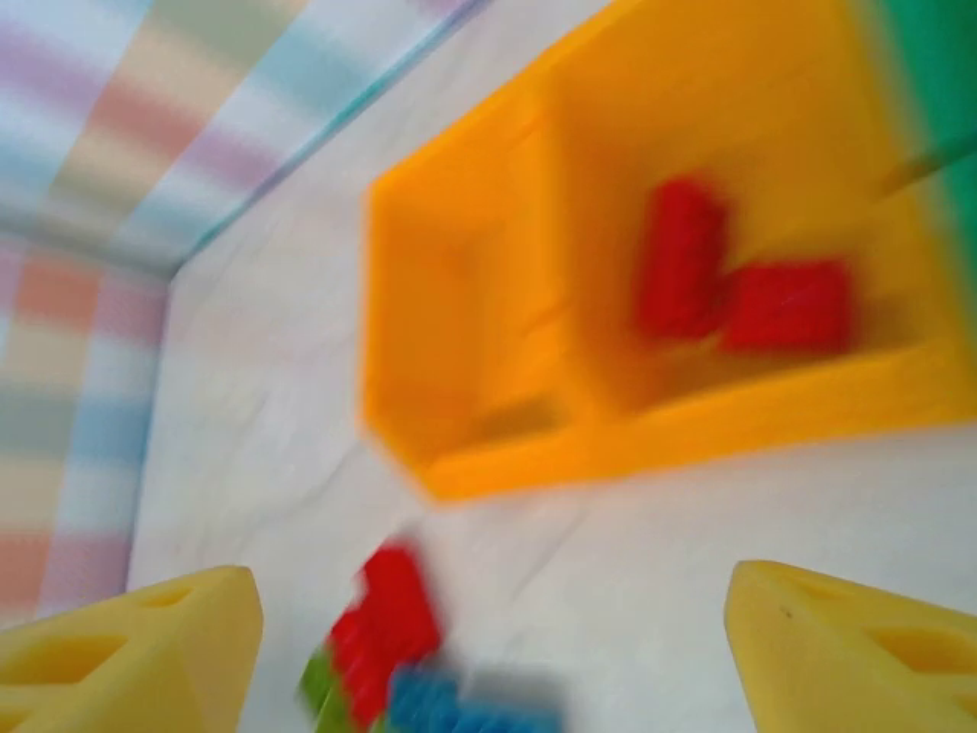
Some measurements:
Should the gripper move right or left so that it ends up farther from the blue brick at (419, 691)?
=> Right
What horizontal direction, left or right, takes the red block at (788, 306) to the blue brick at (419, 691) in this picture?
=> Left
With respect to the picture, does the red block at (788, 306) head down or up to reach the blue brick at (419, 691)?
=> Down
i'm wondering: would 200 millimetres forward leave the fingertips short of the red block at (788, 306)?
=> No
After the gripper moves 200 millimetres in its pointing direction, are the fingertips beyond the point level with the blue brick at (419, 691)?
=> Yes
